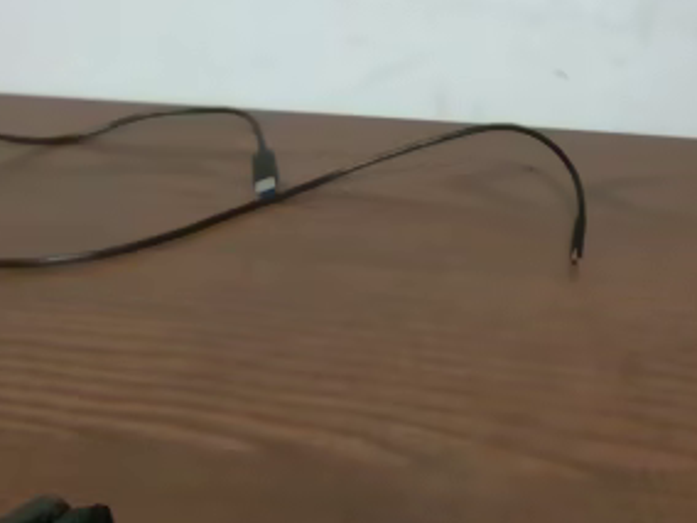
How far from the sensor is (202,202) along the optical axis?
51.5 centimetres

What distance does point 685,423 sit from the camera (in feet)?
1.085

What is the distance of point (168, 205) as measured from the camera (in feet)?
1.685

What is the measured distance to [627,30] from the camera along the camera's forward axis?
545 millimetres

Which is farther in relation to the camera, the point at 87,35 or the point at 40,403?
the point at 87,35

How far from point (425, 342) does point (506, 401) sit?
0.055 meters

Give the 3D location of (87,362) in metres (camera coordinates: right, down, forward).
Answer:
(-0.118, 0.046, 0.389)

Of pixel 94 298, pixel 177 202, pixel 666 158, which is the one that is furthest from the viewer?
pixel 666 158

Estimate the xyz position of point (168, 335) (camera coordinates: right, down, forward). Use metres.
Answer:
(-0.085, 0.036, 0.404)

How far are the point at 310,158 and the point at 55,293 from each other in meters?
0.199

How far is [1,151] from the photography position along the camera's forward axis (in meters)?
0.590

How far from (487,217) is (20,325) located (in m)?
0.260

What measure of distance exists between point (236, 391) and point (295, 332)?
48mm

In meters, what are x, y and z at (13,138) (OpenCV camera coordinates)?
(-0.231, -0.086, 0.602)

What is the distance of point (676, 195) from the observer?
504 millimetres

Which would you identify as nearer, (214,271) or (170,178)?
(214,271)

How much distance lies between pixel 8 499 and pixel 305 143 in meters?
0.331

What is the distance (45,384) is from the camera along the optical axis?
1.237 ft

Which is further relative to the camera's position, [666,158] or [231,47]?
[231,47]

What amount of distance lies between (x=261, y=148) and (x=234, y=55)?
93 millimetres

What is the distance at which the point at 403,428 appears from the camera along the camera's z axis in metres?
0.340

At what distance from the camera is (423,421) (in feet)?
1.126

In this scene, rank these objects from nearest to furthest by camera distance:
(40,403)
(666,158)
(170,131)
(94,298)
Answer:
(40,403), (94,298), (666,158), (170,131)
